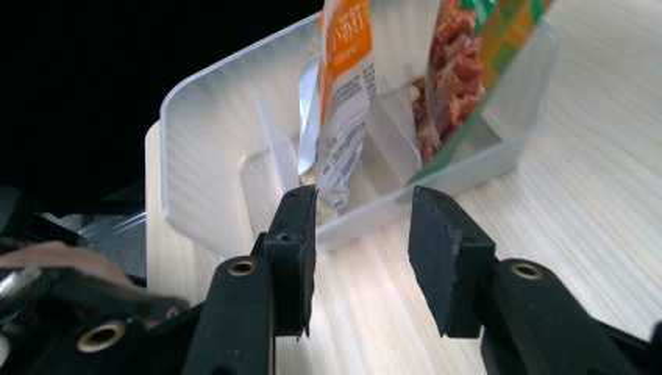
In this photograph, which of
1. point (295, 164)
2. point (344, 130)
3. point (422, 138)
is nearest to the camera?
point (344, 130)

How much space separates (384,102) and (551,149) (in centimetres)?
14.0

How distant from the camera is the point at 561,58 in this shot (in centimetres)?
28.5

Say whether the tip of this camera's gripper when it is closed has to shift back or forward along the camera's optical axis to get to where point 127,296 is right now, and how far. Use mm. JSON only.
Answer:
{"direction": "forward", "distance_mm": 39}

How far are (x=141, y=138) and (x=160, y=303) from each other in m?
0.96

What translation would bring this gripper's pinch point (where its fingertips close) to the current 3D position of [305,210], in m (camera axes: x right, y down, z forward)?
(-0.015, -0.001, -0.026)

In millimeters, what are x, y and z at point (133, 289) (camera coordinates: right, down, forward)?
(-92, 48, 158)

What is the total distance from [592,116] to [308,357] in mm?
266

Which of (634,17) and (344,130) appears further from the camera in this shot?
(634,17)

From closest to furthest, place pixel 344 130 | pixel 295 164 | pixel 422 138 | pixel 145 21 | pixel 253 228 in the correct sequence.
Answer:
pixel 344 130 < pixel 422 138 < pixel 253 228 < pixel 295 164 < pixel 145 21

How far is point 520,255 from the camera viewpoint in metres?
0.21

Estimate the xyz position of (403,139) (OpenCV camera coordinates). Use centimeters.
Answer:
(6.2, -4.0, 28.8)

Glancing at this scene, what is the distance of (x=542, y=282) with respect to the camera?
0.07 metres

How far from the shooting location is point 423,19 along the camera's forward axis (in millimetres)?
277

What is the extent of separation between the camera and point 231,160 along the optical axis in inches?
12.23

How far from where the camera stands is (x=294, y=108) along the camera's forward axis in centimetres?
30.2

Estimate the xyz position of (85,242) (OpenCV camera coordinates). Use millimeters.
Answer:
(-900, 203, 1235)

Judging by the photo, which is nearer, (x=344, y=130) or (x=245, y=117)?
(x=344, y=130)

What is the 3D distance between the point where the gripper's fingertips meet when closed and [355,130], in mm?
121

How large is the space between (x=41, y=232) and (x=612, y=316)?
55.77 inches

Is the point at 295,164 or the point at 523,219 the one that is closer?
the point at 523,219

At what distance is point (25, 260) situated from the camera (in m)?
0.14

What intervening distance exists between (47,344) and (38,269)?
0.103ft

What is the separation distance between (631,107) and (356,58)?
0.21 m

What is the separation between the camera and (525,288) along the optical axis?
0.06 meters

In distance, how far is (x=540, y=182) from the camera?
0.23 meters

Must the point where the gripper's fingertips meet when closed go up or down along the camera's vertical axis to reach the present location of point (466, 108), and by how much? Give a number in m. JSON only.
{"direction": "up", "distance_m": 0.049}
